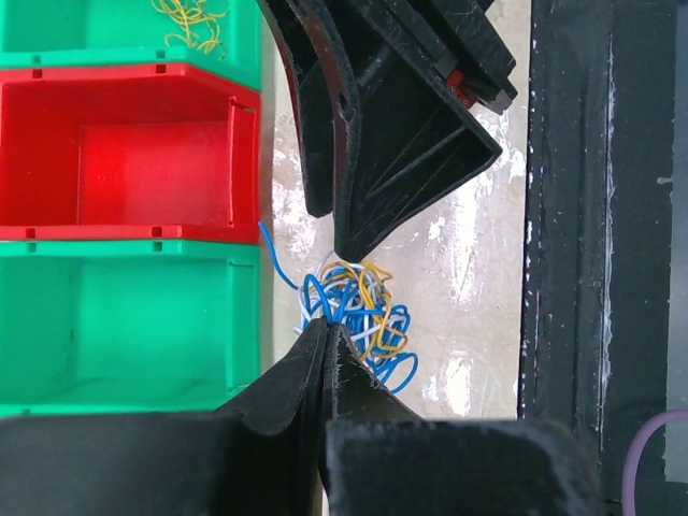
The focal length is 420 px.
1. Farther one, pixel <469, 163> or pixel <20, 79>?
pixel <20, 79>
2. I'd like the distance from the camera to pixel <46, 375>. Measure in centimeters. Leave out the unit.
32.4
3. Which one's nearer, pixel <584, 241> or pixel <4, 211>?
pixel <4, 211>
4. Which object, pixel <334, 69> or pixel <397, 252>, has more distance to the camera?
pixel <397, 252>
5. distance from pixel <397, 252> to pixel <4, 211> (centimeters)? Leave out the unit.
28.6
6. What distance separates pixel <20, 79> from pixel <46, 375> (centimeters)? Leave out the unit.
21.9
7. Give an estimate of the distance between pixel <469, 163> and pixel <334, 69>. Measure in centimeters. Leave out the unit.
6.7
